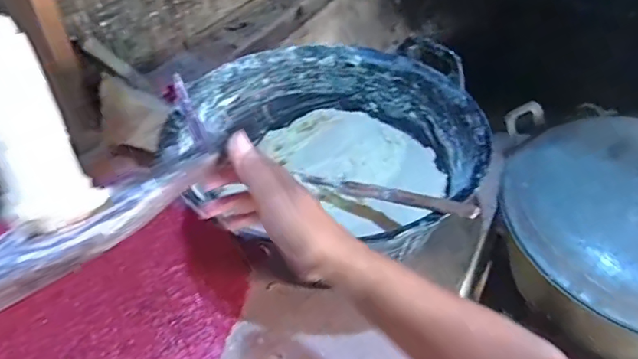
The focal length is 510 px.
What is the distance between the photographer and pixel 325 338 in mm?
638

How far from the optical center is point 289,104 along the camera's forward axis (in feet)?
2.828

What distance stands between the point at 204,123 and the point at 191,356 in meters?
0.312

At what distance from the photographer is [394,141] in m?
0.773

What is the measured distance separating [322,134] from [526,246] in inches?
14.18

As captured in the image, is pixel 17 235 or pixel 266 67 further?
pixel 266 67

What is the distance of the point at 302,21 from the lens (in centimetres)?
155.3

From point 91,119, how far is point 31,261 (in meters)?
0.802

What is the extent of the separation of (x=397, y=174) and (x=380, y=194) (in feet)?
0.191

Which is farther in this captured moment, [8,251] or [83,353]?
[83,353]

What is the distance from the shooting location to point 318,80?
86.0 centimetres

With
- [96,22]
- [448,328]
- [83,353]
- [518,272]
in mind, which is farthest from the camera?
[96,22]

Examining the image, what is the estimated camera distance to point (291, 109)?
865mm

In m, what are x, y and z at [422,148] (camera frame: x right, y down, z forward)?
(0.165, -0.049, 0.788)

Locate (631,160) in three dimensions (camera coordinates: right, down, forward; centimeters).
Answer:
(47.0, -3.0, 71.5)

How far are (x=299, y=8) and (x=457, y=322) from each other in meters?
1.303

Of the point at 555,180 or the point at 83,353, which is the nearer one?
the point at 83,353

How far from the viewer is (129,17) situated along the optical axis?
1152mm

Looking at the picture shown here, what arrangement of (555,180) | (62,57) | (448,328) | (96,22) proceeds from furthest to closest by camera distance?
(96,22) → (62,57) → (555,180) → (448,328)

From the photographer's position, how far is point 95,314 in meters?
0.690

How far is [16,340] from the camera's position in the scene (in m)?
0.663

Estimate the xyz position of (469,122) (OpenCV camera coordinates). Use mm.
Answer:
(217, -83, 712)

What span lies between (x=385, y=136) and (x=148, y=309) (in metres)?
0.411
